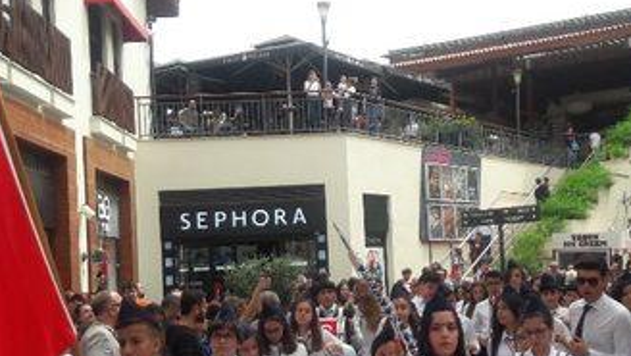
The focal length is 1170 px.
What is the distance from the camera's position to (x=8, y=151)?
13.4ft

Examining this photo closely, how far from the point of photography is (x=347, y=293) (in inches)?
636

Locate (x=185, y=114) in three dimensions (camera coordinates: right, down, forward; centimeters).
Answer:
(-301, -147, 2751)

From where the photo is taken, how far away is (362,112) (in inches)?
1124

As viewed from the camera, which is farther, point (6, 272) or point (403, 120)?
point (403, 120)

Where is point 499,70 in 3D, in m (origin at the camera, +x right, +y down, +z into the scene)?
(6.01, -3.52, 38.08)

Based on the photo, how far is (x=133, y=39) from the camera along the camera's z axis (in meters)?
25.6

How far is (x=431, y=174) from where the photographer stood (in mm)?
30377

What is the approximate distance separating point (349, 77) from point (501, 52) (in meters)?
4.86

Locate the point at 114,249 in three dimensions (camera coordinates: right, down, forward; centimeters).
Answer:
(-428, 153, 2513)

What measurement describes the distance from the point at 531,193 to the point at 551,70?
5883mm

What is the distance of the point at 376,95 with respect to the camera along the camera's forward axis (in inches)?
1293

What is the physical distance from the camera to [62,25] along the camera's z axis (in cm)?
2015

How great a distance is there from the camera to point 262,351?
30.5ft

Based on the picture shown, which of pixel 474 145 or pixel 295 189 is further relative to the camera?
pixel 474 145

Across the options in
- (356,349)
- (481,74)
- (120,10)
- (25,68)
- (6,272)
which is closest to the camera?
(6,272)

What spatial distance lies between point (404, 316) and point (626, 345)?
2.89 meters

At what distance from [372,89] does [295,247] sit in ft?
24.1

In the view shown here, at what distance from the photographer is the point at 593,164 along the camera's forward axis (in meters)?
35.0

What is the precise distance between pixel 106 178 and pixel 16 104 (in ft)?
24.3

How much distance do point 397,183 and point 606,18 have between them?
1229 centimetres

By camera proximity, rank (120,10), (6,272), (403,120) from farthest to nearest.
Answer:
(403,120), (120,10), (6,272)
